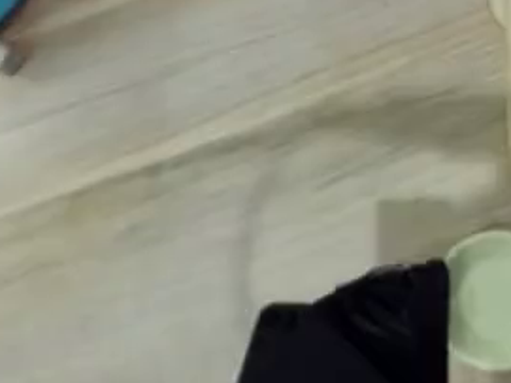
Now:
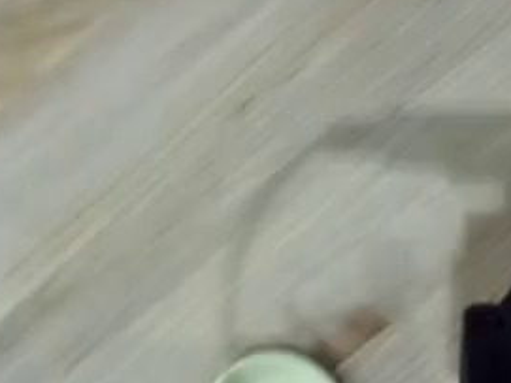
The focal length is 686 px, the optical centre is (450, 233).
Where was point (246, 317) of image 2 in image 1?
[494, 197]
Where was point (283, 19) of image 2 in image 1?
out of view
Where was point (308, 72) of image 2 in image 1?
out of view
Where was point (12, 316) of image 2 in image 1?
[286, 120]
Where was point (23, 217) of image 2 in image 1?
[327, 34]
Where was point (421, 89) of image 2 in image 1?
out of view
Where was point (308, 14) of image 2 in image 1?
out of view
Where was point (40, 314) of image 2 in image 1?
[313, 127]
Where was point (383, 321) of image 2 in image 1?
out of view
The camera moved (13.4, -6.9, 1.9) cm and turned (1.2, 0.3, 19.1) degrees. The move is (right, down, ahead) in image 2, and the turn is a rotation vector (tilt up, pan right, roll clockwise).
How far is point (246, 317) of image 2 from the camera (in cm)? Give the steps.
Match in image 1: (494, 197)
Lens distortion: small
With the camera's turn undone = (494, 197) rotated by (-1.2, -0.3, -19.1) degrees = (479, 199)
Disparity in x = 479 − 246 = 233 px
Pixels from centre = 479 − 450 = 29 px
Depth = (focal length × move right − pixels from centre × move ahead) / disparity = (686 × 13.4 − 29 × 1.9) / 233 = (9192.4 − 55.1) / 233 = 9137.3 / 233 = 39.2 cm
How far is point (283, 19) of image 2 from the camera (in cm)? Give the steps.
Match in image 1: out of view, so can't triangulate
Depth by eye ≈ 38.3 cm
